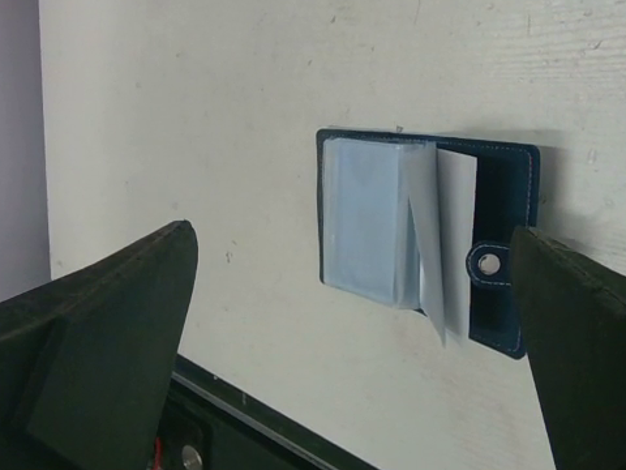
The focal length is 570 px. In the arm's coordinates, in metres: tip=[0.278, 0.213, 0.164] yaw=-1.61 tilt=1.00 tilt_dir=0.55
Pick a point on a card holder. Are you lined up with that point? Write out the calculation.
Card holder: pixel (506, 192)
Where the gripper would land if it went straight down: (574, 178)
Offset right in the image ≈ -0.027 m
Offset up in the image ≈ -0.007 m
Image right, in the arm's axes = (cos(yaw), sin(yaw)) = (cos(-1.61), sin(-1.61)) = (-0.039, -0.999)
Image up, in the arm's axes = (-sin(yaw), cos(yaw)) = (0.999, -0.039)
Move = offset right × image right + offset up × image up = -0.027 × (-0.039, -0.999) + (-0.007) × (0.999, -0.039) = (-0.006, 0.027) m
Goal = tip + move = (0.278, 0.213) + (-0.006, 0.027) = (0.272, 0.240) m
Length of the move = √((-0.006)² + 0.027²) = 0.028 m
Lined up (within 0.02 m)? 0.028 ≥ 0.02, so no
